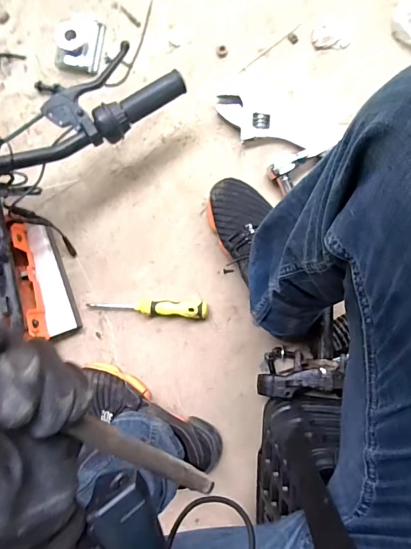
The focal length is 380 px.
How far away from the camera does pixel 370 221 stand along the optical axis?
0.205 m

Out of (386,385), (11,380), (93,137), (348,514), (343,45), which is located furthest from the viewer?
(343,45)

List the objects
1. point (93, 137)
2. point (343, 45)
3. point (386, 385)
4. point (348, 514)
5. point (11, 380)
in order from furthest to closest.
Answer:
point (343, 45) > point (93, 137) > point (348, 514) > point (386, 385) > point (11, 380)

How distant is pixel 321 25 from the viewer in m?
0.634

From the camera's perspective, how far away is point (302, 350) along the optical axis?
621mm

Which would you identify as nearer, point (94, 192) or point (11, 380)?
point (11, 380)

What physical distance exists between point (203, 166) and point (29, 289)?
355 millimetres

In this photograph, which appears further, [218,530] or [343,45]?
[343,45]

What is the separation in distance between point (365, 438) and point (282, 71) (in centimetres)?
58.6

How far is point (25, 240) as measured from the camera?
2.080 ft

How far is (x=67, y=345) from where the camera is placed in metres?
0.660

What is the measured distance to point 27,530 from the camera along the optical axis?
0.185m

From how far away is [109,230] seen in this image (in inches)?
26.07

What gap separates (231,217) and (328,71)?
296 millimetres

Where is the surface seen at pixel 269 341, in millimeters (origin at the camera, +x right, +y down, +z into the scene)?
(105, 110, 634)

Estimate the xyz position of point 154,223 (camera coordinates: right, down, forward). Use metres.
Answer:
(-0.086, -0.087, 0.656)

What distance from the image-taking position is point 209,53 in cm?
65.8

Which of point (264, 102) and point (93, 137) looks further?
point (264, 102)

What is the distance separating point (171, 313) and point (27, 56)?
1.723 feet

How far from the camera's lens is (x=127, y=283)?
2.155 ft

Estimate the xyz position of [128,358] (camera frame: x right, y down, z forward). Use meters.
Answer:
(-0.130, 0.143, 0.653)

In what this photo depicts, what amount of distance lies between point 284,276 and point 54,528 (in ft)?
0.916

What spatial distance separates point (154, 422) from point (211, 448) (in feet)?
0.387
